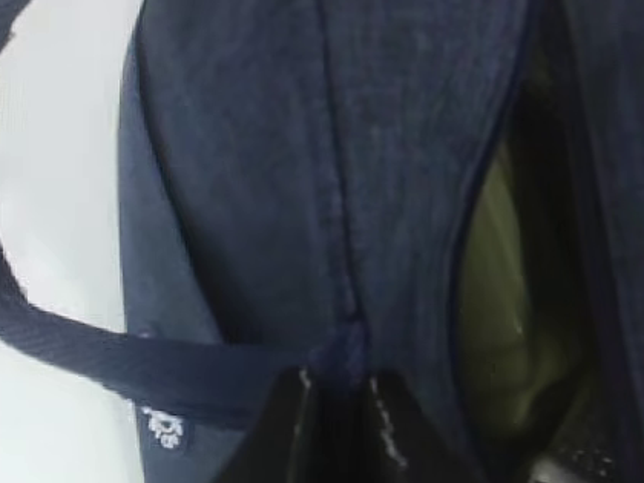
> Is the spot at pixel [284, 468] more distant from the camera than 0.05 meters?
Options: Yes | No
Yes
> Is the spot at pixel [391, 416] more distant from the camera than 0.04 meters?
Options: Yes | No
Yes
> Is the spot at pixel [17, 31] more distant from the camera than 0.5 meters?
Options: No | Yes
No
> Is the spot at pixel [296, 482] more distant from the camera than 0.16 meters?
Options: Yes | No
No
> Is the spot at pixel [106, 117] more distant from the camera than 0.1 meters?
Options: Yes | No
Yes
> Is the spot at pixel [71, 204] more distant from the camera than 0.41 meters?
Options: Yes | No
No
